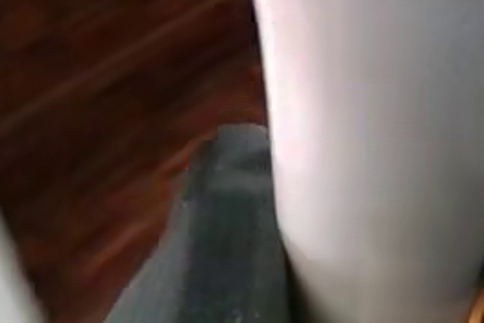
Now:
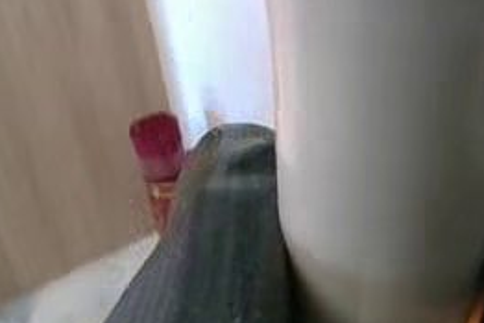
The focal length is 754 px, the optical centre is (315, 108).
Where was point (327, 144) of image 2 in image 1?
moved
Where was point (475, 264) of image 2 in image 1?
on the gripper
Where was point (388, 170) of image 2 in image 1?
moved
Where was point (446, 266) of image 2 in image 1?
on the gripper
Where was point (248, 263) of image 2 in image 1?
on the gripper
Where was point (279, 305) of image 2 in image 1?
on the gripper
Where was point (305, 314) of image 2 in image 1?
on the gripper
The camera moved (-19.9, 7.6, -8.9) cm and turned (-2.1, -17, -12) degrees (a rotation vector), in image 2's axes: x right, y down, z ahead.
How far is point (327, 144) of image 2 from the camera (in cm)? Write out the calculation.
Match in image 1: it moved, so can't triangulate
Depth by eye ≈ 6.1 cm
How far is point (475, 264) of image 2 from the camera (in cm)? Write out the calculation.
Match in image 1: it moves with the camera, so can't triangulate
Depth by eye ≈ 6.7 cm
